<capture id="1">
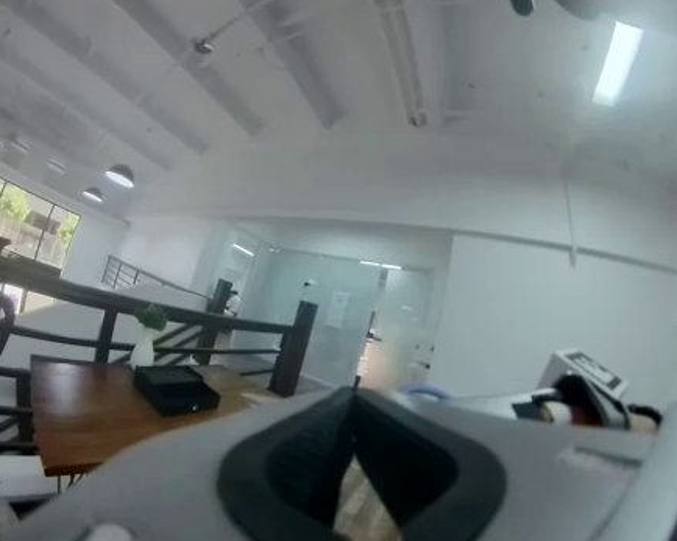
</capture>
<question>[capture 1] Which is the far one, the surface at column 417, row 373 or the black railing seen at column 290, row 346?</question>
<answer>surface at column 417, row 373</answer>
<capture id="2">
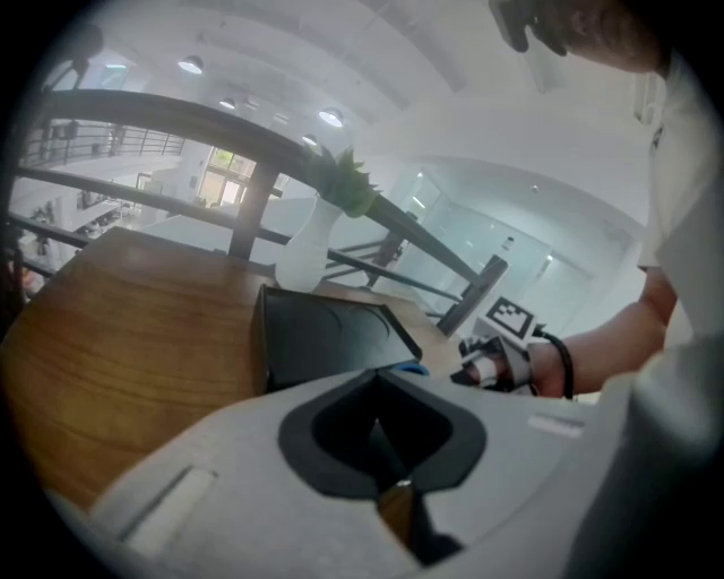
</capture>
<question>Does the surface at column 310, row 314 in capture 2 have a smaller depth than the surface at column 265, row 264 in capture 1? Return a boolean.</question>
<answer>True</answer>
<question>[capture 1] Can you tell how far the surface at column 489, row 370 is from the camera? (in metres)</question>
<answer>1.58</answer>
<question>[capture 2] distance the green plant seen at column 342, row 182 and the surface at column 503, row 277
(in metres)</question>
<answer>3.69</answer>
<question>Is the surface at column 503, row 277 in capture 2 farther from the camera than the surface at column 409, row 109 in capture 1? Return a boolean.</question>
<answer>True</answer>
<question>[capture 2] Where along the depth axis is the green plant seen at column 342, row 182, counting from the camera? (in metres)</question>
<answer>0.26</answer>
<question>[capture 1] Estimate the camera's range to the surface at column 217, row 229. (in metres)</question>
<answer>3.99</answer>
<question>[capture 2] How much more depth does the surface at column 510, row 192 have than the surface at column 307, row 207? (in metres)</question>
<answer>0.96</answer>
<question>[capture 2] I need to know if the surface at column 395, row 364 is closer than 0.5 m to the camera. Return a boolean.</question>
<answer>True</answer>
